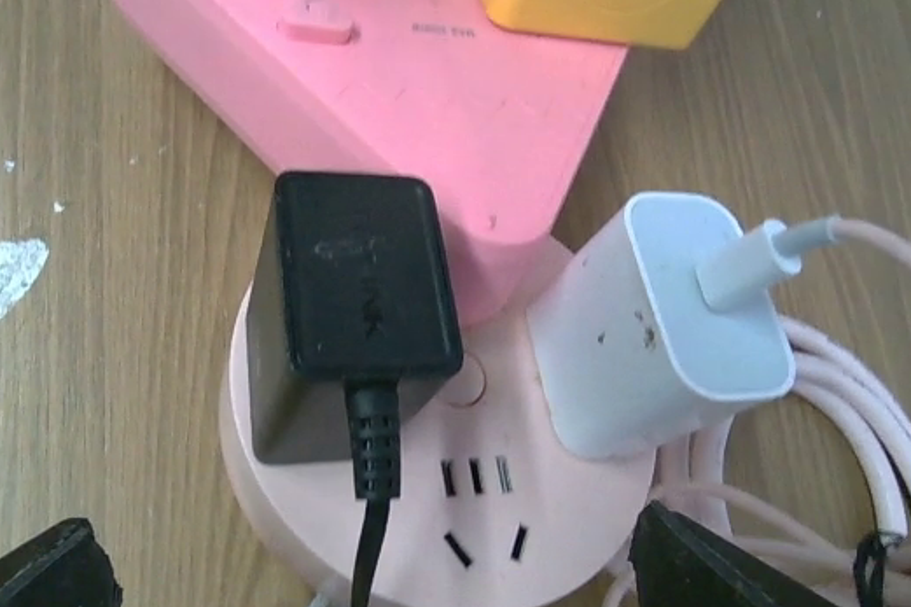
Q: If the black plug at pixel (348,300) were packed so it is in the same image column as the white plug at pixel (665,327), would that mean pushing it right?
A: Yes.
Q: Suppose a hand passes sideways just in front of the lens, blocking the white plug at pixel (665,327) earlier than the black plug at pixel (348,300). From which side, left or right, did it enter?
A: Right.
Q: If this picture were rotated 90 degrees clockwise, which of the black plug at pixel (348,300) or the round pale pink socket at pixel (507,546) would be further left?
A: The round pale pink socket.
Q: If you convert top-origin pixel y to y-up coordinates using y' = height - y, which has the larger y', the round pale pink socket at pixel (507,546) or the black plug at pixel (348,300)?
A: The black plug.
